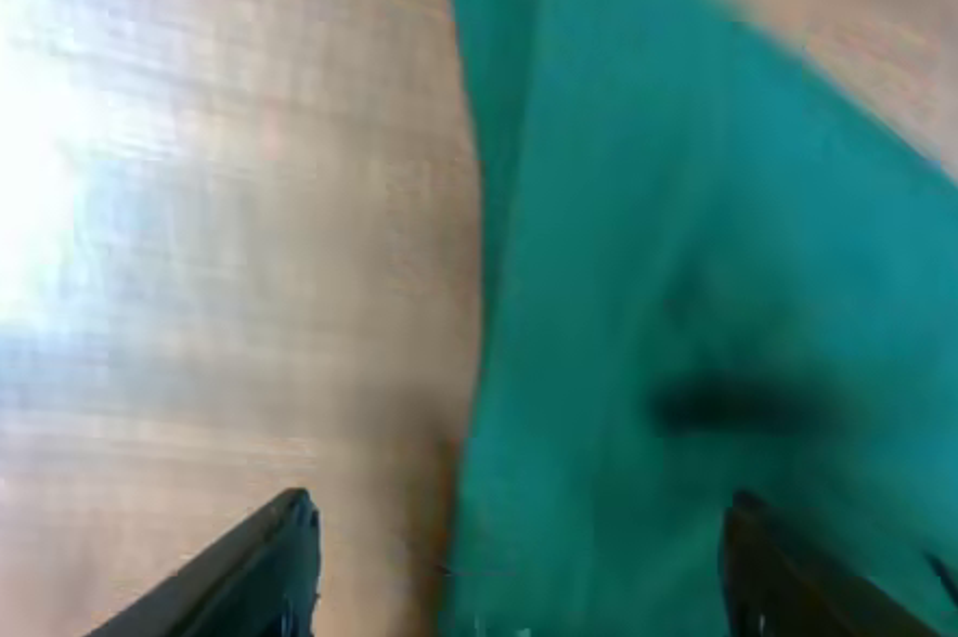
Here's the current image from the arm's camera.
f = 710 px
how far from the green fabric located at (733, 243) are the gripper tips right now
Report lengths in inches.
5 inches
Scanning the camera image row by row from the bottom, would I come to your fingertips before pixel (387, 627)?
no
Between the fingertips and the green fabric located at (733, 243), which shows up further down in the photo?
the fingertips
